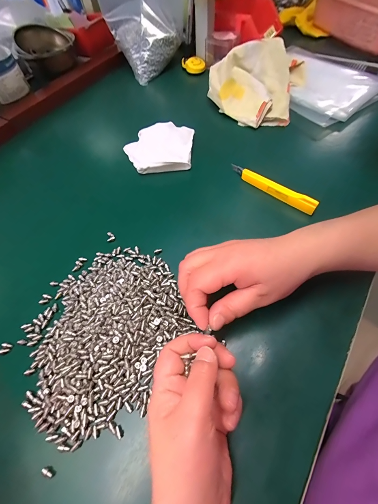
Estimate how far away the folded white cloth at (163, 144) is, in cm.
38.8
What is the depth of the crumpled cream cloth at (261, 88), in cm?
43.4
